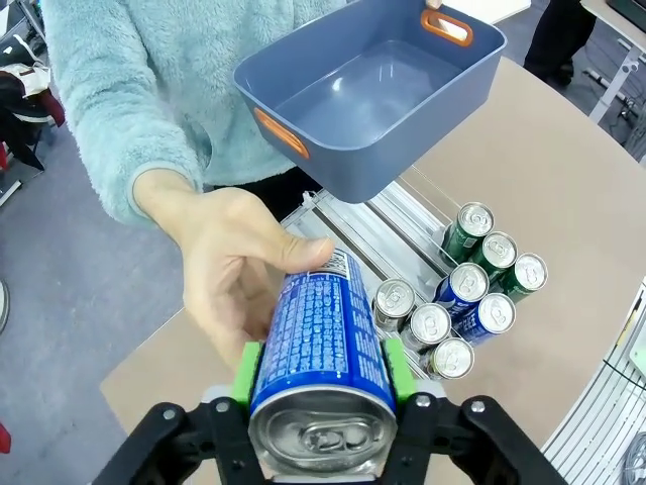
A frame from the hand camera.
I'd like to know the distance between the blue-and-white beverage can @ [322, 343] and the surface at [366, 169]. Give it in cm. A rough figure will do. Tell me briefly.
Somewhere around 22 centimetres.
From where this photo was taken, how far away is the surface at [586, 193]? Give it in cm. A rough figure will do. Tell me briefly.
Close to 62 centimetres.
The blue-and-white beverage can @ [322, 343] nearer to the lens than the surface at [194, 67]? Answer yes or no.
yes
Looking at this photo, is the surface at [194, 169] or the surface at [202, 458] farther from where the picture was taken? Tell me briefly.
The surface at [194, 169] is more distant.
Of the two, the surface at [366, 169] and the surface at [437, 450], which is closest to the camera? Tell me briefly.
Closer: the surface at [437, 450]
Give the depth of the surface at [526, 18] relative to the camera. Give it in cm. A rough figure will do. Tell me briefly.
It's roughly 222 centimetres from the lens.
